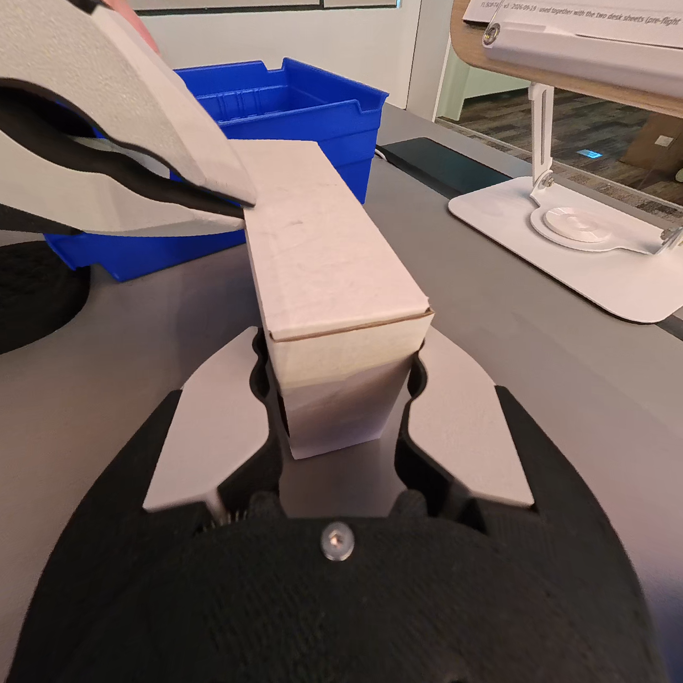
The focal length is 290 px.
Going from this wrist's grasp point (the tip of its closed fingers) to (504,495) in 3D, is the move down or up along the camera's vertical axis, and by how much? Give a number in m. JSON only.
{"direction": "down", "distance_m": 0.039}

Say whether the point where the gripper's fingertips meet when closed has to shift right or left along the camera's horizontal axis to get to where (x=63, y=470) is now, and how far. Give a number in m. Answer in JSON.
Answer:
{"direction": "left", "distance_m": 0.152}

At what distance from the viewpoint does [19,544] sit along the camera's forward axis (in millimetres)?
137

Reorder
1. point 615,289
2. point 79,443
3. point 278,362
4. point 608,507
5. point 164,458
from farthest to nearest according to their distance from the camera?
1. point 615,289
2. point 79,443
3. point 608,507
4. point 278,362
5. point 164,458

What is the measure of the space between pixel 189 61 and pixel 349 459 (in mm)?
2939

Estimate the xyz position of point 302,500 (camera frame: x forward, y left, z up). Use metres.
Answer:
(0.149, 0.020, -0.083)

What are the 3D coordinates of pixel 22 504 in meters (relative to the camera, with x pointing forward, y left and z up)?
(0.148, 0.164, -0.084)

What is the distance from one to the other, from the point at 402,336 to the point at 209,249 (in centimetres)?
24.6

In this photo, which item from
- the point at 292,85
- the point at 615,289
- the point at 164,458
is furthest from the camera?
the point at 292,85

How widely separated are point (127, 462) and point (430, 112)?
3.639 meters

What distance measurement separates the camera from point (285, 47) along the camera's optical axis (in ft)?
7.242

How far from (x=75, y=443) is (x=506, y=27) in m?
0.394

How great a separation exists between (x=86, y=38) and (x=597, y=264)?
14.04 inches

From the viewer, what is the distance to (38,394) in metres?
0.187

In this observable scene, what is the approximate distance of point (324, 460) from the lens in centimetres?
16.2

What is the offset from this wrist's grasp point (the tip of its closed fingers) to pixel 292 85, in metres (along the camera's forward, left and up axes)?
(0.225, 0.062, 0.324)

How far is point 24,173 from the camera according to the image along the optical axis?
8.6cm

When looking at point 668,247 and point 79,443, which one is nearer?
point 79,443

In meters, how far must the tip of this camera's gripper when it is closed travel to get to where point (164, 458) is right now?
0.094

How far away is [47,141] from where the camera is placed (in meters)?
0.087

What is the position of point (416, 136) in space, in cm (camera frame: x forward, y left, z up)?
(48.3, -12.6, 34.6)

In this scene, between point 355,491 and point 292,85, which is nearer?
point 355,491

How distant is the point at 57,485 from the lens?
0.154m

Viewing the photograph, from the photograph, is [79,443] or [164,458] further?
[79,443]

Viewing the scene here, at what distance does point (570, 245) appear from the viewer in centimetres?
27.6

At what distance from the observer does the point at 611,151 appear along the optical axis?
8.010 ft

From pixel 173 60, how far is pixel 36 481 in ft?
9.384
